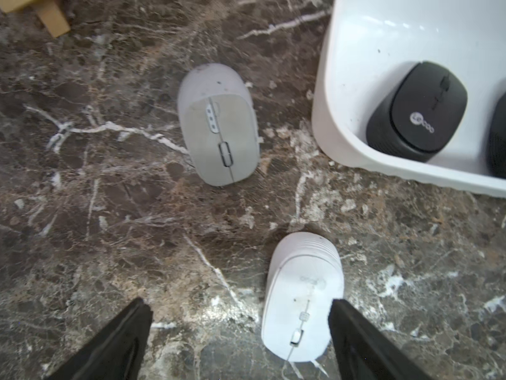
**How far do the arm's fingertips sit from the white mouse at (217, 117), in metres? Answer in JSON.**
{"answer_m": 0.13}

